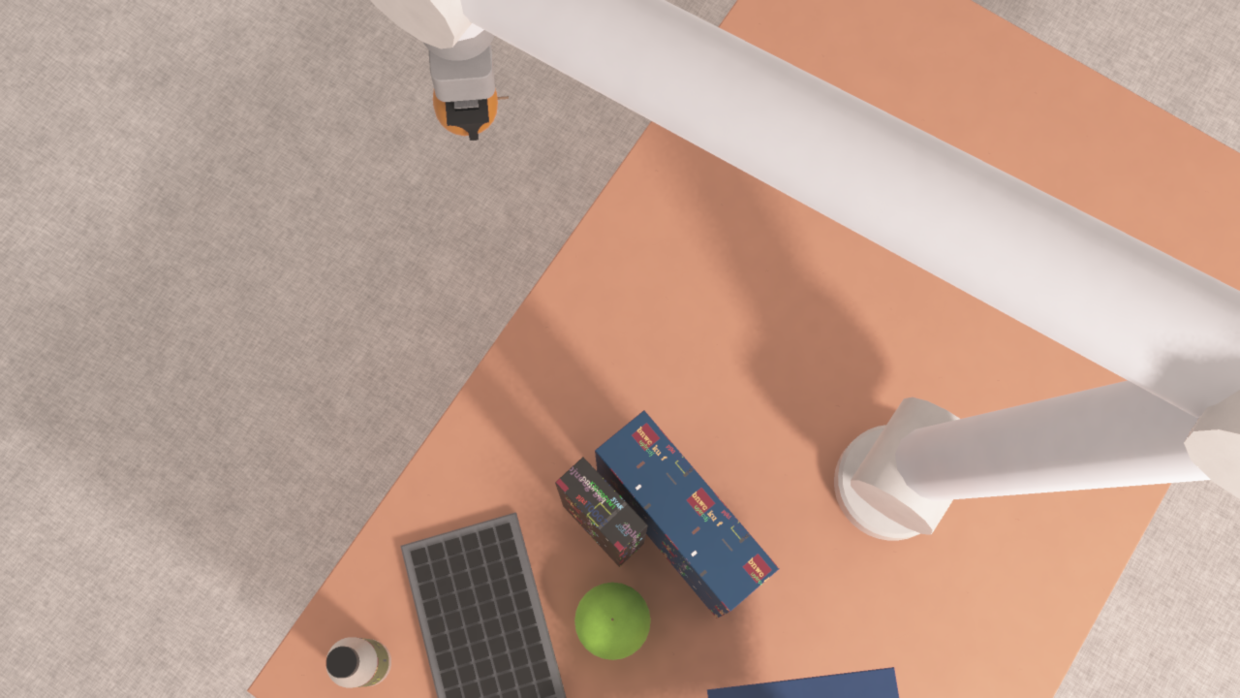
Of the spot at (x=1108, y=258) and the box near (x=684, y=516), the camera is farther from the box near (x=684, y=516).
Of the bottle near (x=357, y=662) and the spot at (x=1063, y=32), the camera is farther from the spot at (x=1063, y=32).
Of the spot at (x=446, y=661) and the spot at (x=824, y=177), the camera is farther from the spot at (x=446, y=661).
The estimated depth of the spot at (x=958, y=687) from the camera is 4.3 feet.
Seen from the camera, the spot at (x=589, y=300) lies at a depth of 4.7 feet.
